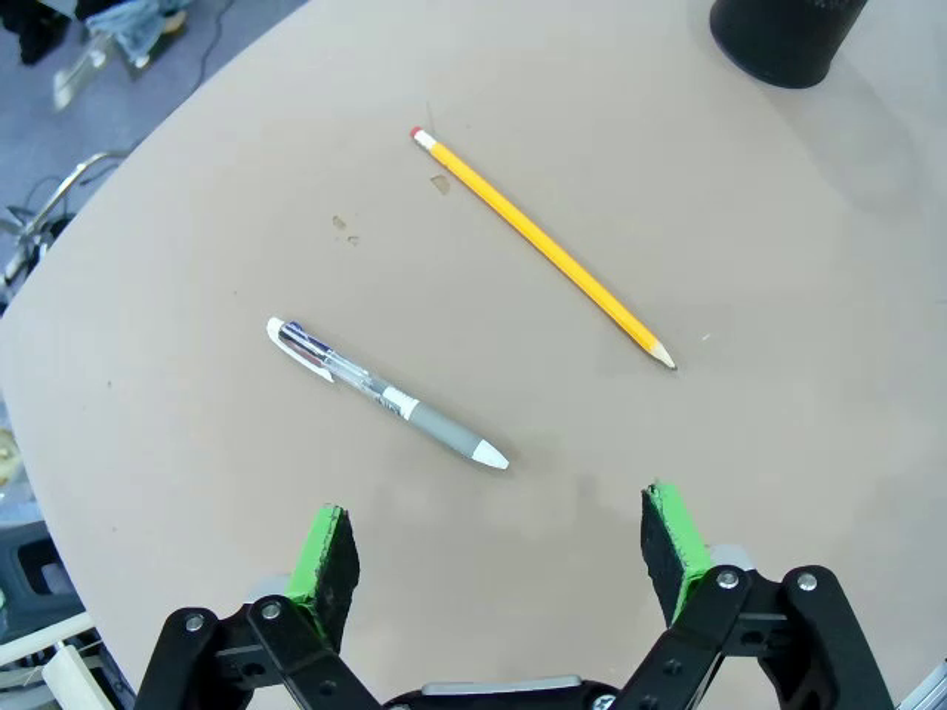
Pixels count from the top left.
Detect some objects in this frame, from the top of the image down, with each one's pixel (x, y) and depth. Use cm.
black cup: [783, 43], 20.9 cm
gray and white pen: [317, 357], 26.6 cm

